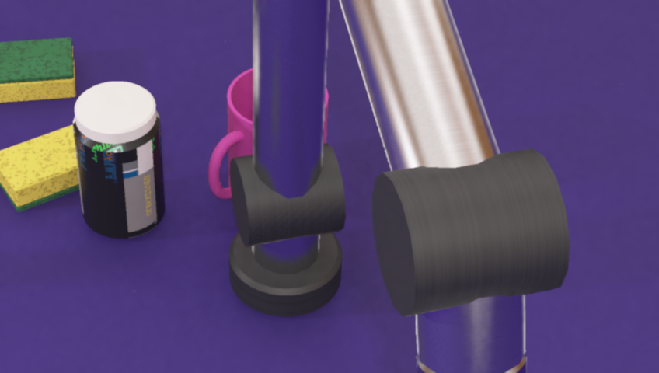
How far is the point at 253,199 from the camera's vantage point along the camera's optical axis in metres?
1.19

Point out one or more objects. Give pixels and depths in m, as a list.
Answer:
- sponge (40, 169): 1.353 m

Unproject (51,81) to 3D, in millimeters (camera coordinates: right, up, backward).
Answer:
(-271, 103, -1455)

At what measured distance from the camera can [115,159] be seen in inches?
49.65

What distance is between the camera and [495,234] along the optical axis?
0.73m

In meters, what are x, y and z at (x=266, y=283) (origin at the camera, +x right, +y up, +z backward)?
(-0.053, -0.081, -1.253)

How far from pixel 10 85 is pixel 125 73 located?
0.12m

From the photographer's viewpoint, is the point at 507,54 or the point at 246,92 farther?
the point at 507,54

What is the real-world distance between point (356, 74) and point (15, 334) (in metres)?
0.46

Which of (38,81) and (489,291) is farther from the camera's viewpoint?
(38,81)

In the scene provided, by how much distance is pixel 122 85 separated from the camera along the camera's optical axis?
1288mm

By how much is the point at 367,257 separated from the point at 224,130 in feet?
0.71

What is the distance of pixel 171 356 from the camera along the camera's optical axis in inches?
48.71

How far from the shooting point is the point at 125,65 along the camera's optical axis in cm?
151.3

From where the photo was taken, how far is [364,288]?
130.0 centimetres

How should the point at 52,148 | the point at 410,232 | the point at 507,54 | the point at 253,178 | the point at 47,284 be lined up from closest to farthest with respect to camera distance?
1. the point at 410,232
2. the point at 253,178
3. the point at 47,284
4. the point at 52,148
5. the point at 507,54

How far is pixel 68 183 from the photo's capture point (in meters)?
1.36

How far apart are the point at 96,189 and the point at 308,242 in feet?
0.64
